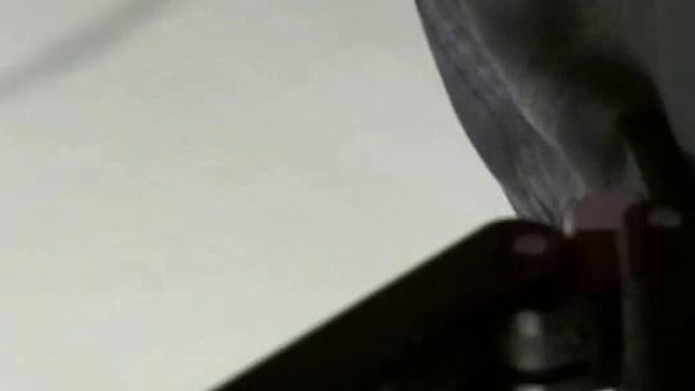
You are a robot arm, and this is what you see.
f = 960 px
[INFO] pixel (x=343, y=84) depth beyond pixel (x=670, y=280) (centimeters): 62.9
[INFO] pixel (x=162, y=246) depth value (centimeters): 67.4
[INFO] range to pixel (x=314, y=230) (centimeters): 69.8
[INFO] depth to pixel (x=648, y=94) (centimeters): 15.4
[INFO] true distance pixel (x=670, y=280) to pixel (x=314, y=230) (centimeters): 59.7
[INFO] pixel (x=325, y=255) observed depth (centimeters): 69.6
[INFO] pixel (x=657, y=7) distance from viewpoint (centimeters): 14.9
